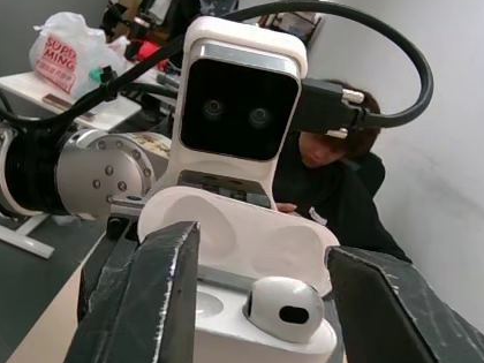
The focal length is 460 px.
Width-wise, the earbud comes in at 2 cm.
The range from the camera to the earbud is 11 cm.
